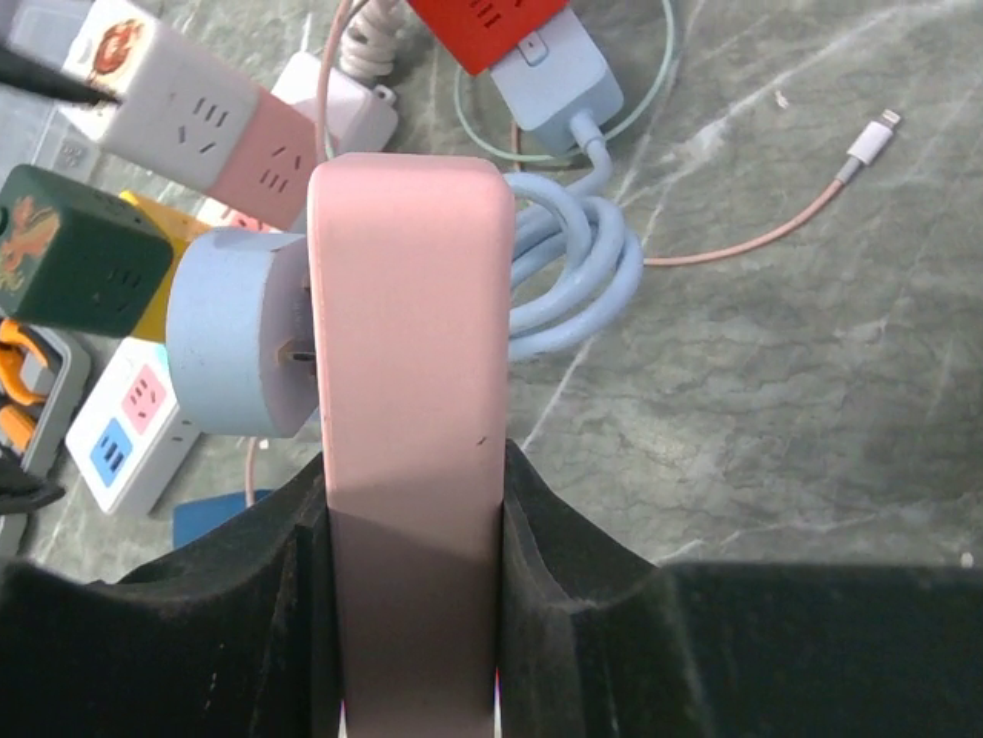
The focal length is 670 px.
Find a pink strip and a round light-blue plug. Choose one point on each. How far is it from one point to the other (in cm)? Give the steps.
Pink strip: at (412, 354), depth ≈ 9.2 cm
Round light-blue plug: at (243, 351), depth ≈ 10.0 cm
Gap in the image plane ≈ 2.6 cm
Depth gap = 10.0 - 9.2 = 0.8 cm
Straight-line distance = √(gap in the image plane² + depth gap²) = √(2.6² + 0.8²) = 2.7 cm
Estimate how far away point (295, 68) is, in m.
0.389
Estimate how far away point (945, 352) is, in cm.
22.9
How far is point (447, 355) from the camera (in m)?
0.092
